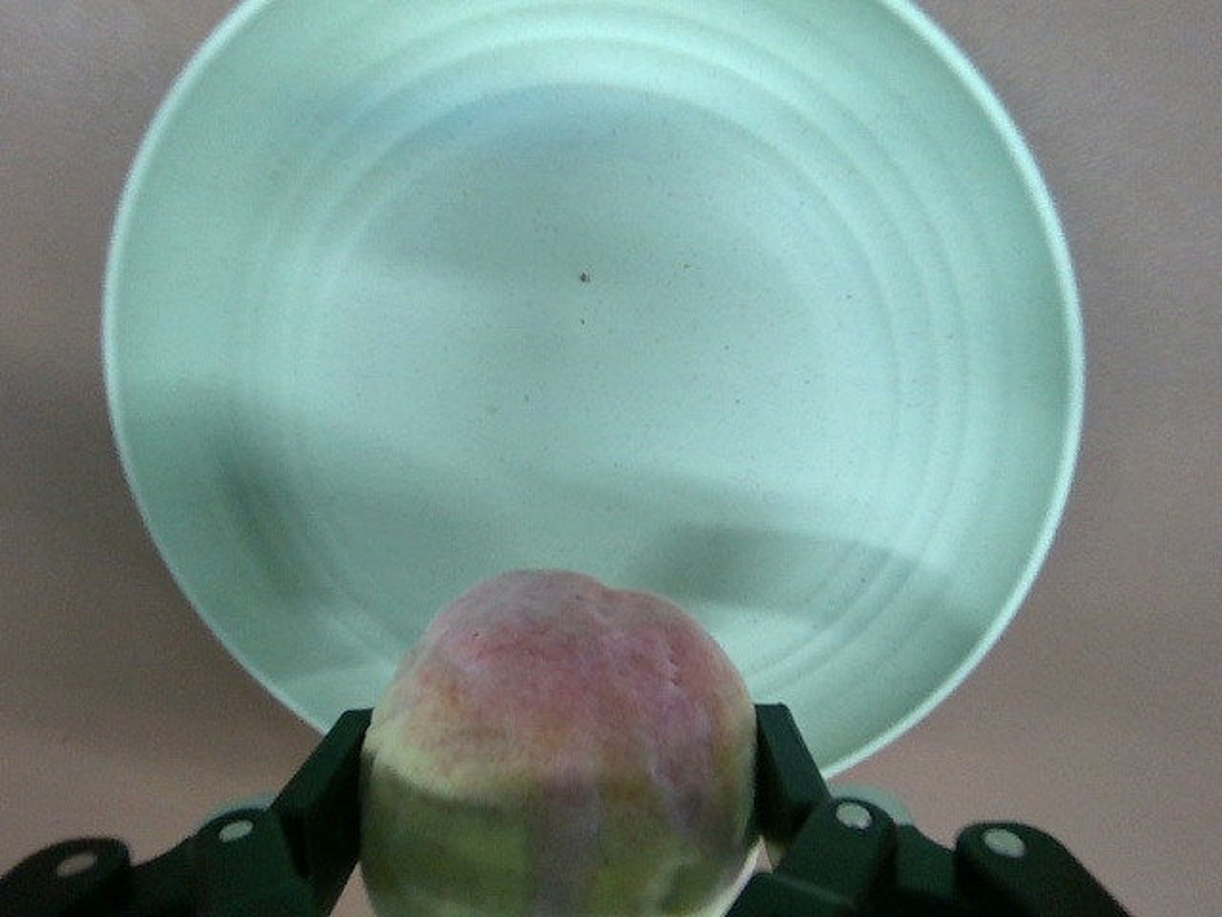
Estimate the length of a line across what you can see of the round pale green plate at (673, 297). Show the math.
Real size ≈ 22.6 cm
Edges: (109, 385), (1081, 385)
Size in pixels = 1081 - 109 = 972 px
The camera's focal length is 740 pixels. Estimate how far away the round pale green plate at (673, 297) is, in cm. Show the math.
Depth = focal length · real size / size in pixels = 740 · 22.6 / 972 = 17.2 cm
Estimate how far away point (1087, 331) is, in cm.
17.5
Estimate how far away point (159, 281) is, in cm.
17.6
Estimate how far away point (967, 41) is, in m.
0.16
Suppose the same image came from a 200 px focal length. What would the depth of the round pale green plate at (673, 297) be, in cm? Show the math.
Depth = focal length · real size / size in pixels = 200 · 22.6 / 972 = 4.7 cm
